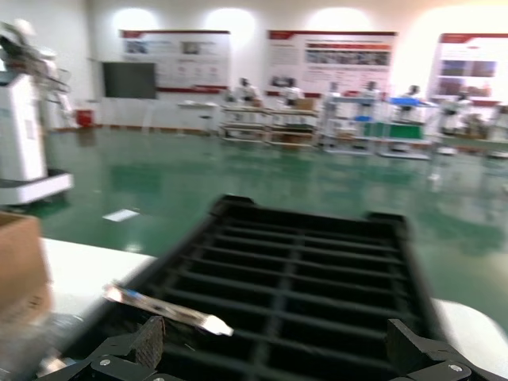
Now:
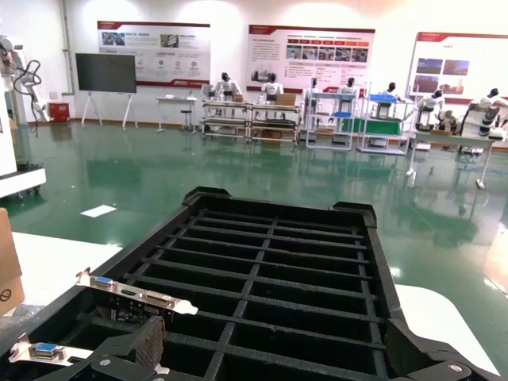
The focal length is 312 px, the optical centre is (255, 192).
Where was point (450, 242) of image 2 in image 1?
[478, 251]
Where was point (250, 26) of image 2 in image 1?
[269, 32]
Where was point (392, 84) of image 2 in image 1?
[413, 87]
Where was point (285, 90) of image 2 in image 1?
[304, 94]
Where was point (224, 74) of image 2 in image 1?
[243, 79]
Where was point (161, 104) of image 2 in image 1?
[182, 110]
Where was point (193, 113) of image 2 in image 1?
[212, 119]
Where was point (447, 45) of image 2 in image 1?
[472, 46]
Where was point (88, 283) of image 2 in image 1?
[119, 299]
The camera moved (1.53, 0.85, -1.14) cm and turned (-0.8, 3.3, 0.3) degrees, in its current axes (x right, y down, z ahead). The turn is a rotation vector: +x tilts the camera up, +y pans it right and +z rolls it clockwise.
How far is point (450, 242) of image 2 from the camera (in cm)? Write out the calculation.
Same point in image 1: (478, 251)
Lens distortion: small
Without the rotation = (478, 251) rotated by (0.8, -3.3, -0.3) degrees = (452, 243)
Shift in x = 452 − 450 = 2 px, too small to triangulate
Estimated depth ≈ 257.6 cm
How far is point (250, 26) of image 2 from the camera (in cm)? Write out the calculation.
Same point in image 1: (269, 32)
Lens distortion: small
Without the rotation = (269, 32) rotated by (0.8, -3.3, -0.3) degrees = (250, 27)
Shift in y = 27 − 26 = 1 px, too small to triangulate
Estimated depth ≈ 608.9 cm
